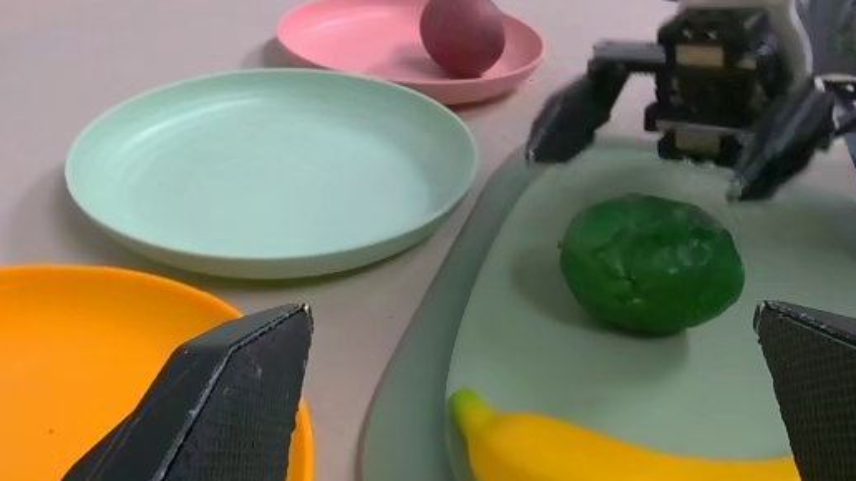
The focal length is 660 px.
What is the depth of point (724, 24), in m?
0.254
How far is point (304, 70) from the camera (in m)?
0.389
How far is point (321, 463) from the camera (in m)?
0.202
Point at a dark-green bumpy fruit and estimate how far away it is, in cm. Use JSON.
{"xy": [651, 262], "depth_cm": 23.5}
